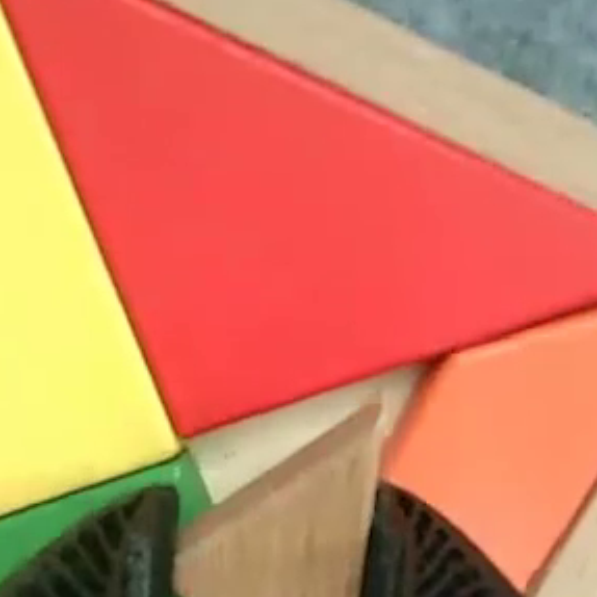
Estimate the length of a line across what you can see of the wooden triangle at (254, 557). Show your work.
Physical span ≈ 2.3 cm
Opposite edges: (174, 548), (362, 571)
Apparent span = √((362 − 174)² + (571 − 548)²) = 189 px
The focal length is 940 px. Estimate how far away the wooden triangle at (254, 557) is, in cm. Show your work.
Depth = focal length × physical span / apparent span = 940 × 2.3 / 189 = 11.4 cm
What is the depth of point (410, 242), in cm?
11.8
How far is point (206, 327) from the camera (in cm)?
12.1
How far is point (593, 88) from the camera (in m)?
0.12
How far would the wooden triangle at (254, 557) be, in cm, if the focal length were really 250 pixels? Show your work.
Depth = focal length × physical span / apparent span = 250 × 2.3 / 189 = 3.0 cm
